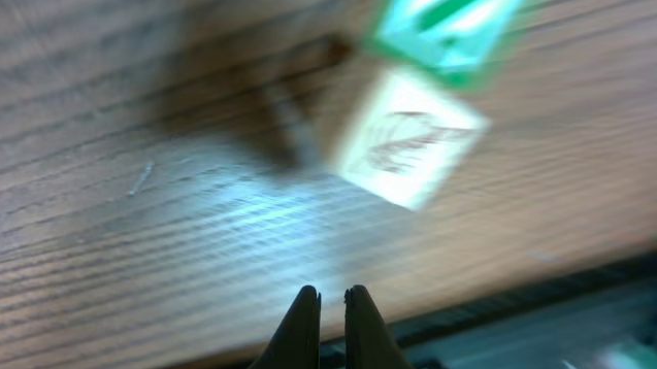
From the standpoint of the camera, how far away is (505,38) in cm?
10.8

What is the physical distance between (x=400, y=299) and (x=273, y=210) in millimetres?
82

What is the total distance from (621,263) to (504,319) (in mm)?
81

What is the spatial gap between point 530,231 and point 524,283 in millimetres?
38

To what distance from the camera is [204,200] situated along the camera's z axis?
11.4cm

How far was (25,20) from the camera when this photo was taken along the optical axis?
0.08 meters

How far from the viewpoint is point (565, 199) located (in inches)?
5.92

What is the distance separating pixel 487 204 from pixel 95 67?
14.6 cm

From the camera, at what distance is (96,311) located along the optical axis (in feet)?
0.42

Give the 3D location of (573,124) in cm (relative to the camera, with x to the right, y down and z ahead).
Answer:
(9.6, -2.4, 13.0)

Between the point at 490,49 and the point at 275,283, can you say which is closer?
the point at 490,49

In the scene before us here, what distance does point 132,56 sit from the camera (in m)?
0.09

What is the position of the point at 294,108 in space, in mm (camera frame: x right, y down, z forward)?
(-11, -24, 105)

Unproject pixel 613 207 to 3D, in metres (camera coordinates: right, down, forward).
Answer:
(0.138, 0.011, 0.160)

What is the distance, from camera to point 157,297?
131 millimetres

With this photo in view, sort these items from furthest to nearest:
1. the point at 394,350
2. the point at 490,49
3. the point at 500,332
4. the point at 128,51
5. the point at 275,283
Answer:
the point at 500,332 > the point at 275,283 > the point at 490,49 > the point at 128,51 > the point at 394,350

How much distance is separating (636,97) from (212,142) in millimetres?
160

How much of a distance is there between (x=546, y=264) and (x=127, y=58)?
0.20 metres

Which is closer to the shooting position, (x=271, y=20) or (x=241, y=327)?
(x=271, y=20)

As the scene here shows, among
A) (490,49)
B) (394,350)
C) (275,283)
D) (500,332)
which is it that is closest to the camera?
(394,350)

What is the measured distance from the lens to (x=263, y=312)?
0.15 m

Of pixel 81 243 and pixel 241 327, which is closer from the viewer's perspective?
pixel 81 243

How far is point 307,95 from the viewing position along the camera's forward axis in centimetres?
10.4
